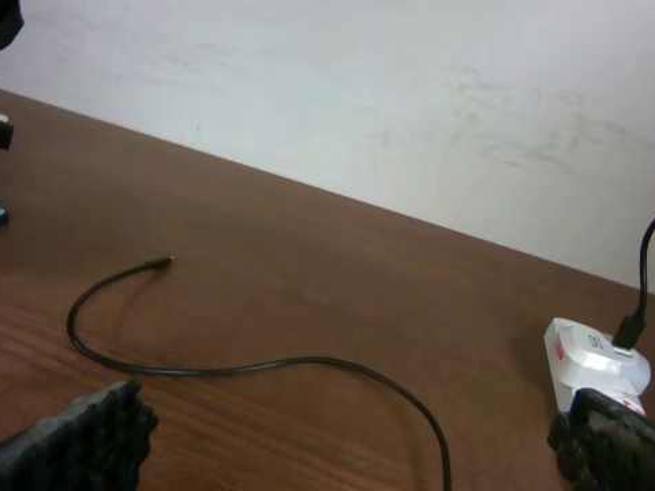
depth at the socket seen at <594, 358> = 328 millimeters.
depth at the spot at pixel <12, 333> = 315 millimeters.
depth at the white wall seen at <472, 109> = 545 millimeters.
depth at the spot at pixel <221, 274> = 421 millimeters.
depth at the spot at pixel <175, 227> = 476 millimeters.
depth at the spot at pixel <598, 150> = 525 millimeters.
